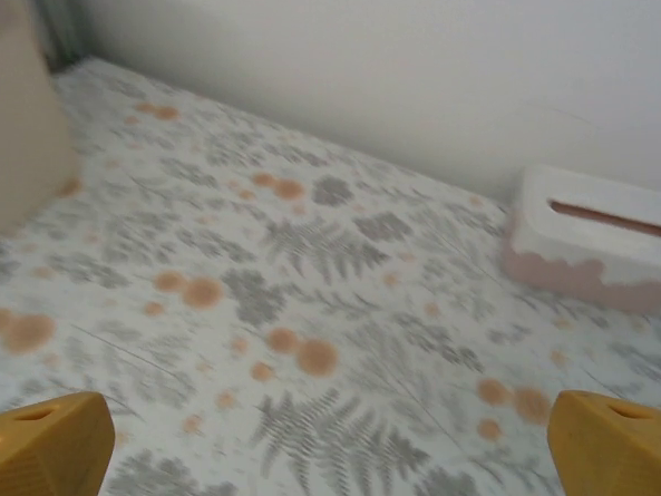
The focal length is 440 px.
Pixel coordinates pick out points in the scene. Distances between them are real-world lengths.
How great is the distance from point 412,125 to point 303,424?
0.453m

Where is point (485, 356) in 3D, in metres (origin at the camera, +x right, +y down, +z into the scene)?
(0.161, 0.113, 0.456)

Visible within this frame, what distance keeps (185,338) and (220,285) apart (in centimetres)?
7.2

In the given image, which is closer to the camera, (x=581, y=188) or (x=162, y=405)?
(x=162, y=405)

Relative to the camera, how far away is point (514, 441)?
0.400m

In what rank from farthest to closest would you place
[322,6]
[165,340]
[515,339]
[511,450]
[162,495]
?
[322,6], [515,339], [165,340], [511,450], [162,495]

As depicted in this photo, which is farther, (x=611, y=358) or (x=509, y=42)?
(x=509, y=42)

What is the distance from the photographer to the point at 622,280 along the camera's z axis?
1.529 feet

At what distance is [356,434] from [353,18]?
51.4 centimetres

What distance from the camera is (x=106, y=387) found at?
40.4cm

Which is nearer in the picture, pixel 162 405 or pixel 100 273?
pixel 162 405

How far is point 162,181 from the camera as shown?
594 millimetres

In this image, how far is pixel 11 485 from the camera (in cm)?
6.6

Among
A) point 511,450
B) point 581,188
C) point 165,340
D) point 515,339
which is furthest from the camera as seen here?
point 581,188

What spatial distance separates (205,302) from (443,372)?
0.259 metres

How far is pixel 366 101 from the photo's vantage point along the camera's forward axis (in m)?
0.665

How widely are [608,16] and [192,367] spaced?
0.564 metres

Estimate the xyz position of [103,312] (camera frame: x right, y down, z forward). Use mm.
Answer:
(-239, 68, 456)

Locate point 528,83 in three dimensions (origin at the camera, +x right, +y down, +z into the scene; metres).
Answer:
(0.246, -0.205, 0.546)

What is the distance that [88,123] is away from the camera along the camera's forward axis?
668mm

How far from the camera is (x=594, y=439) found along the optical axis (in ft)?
0.260

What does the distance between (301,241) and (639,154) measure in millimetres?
432

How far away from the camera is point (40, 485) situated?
0.072 metres
